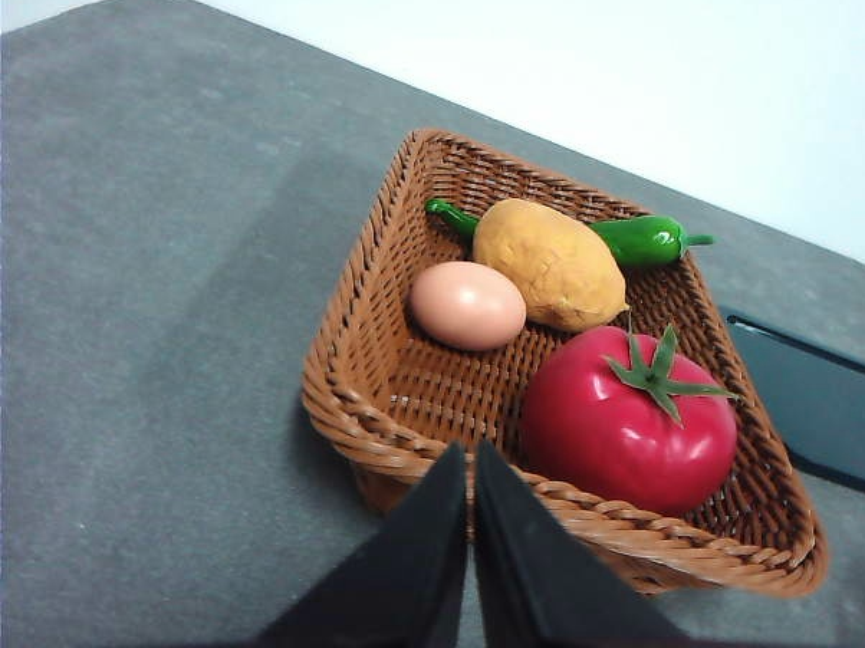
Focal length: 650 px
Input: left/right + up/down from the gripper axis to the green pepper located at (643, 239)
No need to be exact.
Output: Shift 11cm right and 3cm down.
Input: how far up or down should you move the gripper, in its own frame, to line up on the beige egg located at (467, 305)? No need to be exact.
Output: The gripper should go 4cm down.
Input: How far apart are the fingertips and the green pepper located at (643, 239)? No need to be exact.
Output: Distance is 31cm.
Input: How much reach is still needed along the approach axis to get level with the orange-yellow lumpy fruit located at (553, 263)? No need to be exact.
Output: Around 23cm to go.
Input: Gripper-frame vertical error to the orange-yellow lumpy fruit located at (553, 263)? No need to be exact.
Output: It's 3cm down in the gripper's frame.
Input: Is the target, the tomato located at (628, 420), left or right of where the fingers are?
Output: For the tomato located at (628, 420), it's right.
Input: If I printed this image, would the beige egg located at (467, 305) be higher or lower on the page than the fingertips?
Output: The beige egg located at (467, 305) is higher in the image.
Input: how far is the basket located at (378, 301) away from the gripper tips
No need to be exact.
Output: That's about 16cm.
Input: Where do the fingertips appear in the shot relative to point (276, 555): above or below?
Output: In the shot, the fingertips are above point (276, 555).
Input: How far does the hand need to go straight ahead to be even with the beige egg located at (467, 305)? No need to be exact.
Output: Around 19cm forward.
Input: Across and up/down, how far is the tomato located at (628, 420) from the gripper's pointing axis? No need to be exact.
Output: Go 6cm right and 5cm down.
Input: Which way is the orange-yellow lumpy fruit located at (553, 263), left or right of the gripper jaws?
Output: Confirmed: right.
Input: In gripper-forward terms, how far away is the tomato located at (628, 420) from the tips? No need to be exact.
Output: Approximately 10cm.
